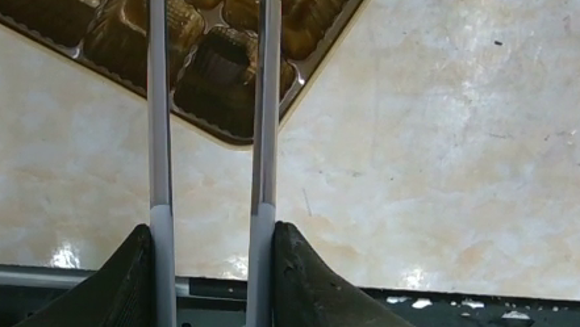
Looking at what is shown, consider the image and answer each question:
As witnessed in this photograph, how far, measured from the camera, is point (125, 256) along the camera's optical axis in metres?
0.114

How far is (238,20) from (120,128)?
10.4 cm

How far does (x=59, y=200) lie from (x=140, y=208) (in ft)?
0.157

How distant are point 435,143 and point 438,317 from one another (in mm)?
122

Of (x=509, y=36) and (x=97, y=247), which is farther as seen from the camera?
(x=97, y=247)

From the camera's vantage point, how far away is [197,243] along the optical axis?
34.1 centimetres

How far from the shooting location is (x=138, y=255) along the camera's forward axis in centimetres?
11.5

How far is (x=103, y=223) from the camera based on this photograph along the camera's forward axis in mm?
331

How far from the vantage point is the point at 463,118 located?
0.315 m

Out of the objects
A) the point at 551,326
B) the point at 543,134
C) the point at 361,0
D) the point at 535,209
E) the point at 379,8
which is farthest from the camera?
the point at 551,326

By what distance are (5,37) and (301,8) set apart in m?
0.152

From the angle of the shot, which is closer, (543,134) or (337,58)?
(337,58)

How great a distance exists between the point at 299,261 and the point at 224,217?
8.75 inches

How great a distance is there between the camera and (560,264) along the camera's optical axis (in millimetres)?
364

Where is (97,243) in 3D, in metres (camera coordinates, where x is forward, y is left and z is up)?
(0.337, 0.118, -0.049)

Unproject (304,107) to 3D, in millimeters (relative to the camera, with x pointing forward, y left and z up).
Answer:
(306, -6, 30)

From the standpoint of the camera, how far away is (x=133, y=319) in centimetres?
8.3

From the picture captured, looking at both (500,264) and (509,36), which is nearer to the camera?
(509,36)

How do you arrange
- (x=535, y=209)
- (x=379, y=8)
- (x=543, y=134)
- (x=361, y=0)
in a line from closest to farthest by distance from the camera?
(x=361, y=0), (x=379, y=8), (x=543, y=134), (x=535, y=209)

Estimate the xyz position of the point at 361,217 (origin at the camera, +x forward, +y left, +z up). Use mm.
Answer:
(339, -40, -31)

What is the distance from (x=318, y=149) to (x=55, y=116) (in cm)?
14.6

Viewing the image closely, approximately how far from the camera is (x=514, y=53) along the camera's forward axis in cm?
30.1

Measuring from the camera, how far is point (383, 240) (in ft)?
1.143
